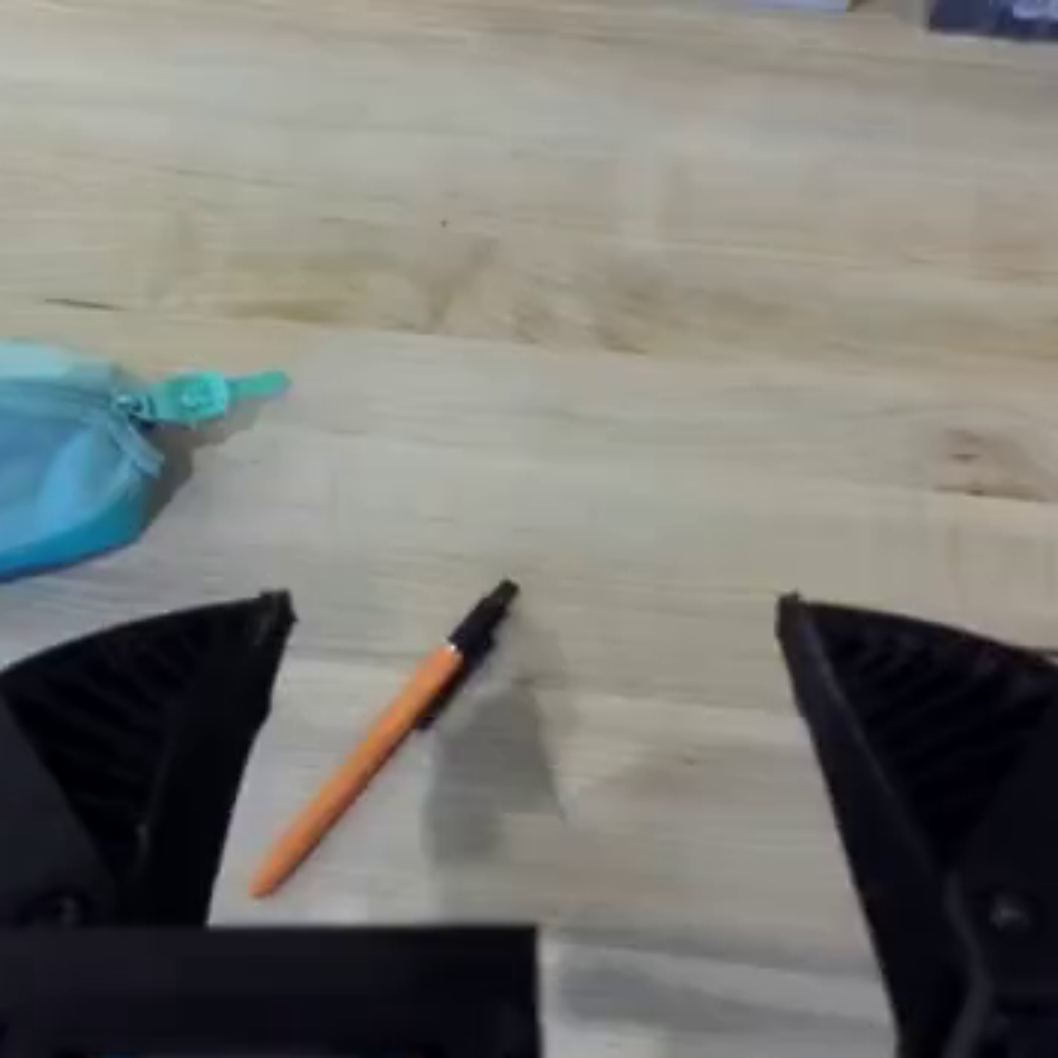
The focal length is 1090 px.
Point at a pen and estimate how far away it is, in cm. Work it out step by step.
Position in the image: (467, 641)
Edges: (250, 889), (516, 586)
Apparent size = √((516 − 250)² + (889 − 586)²) = 403 px
Actual size ≈ 14.6 cm
Depth = focal length × actual size / apparent size = 1090 × 14.6 / 403 = 39.5 cm
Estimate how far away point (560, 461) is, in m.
0.431
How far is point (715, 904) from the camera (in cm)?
39.0
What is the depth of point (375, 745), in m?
0.401
